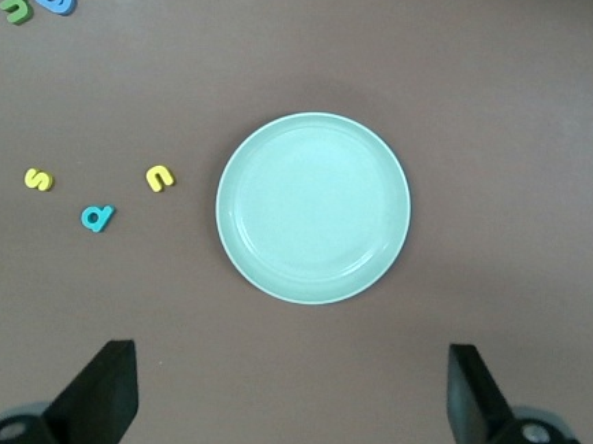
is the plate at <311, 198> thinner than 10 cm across No.
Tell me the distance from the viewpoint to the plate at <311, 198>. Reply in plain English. The estimated depth of the plate at <311, 198> from the camera is 56.3 cm.
